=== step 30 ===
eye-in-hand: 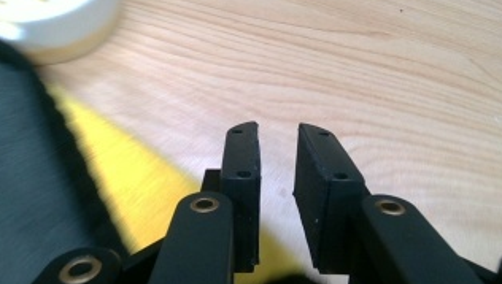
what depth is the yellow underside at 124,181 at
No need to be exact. 114 mm.
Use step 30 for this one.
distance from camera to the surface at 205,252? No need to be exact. 57 mm.
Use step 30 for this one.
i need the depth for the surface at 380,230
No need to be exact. 64 mm.
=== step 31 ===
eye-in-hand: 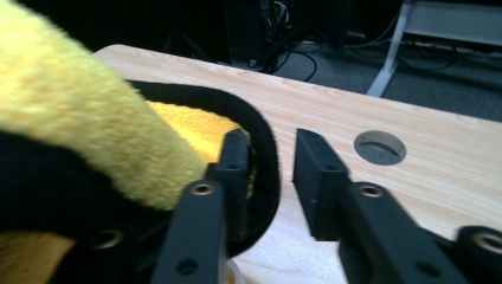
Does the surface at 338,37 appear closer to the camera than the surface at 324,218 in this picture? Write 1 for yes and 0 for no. 0
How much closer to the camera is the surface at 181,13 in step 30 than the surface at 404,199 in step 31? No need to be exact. 43 mm.
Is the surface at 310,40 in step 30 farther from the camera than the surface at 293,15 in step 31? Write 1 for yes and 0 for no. 0
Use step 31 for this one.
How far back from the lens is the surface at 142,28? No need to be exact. 1241 mm.
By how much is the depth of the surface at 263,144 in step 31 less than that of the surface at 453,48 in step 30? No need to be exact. 72 mm.
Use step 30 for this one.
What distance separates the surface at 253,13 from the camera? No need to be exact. 181 mm.
